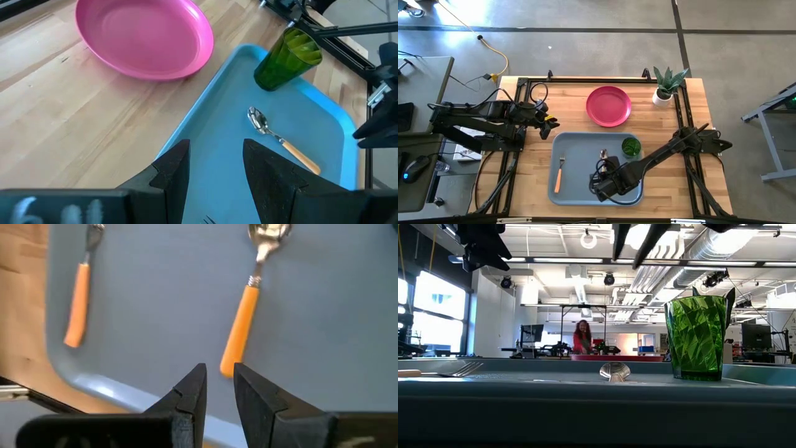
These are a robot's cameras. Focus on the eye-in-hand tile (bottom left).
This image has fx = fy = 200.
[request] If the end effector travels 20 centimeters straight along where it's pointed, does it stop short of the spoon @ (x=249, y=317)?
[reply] no
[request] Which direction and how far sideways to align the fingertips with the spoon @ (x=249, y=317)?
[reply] right 3.6 centimeters
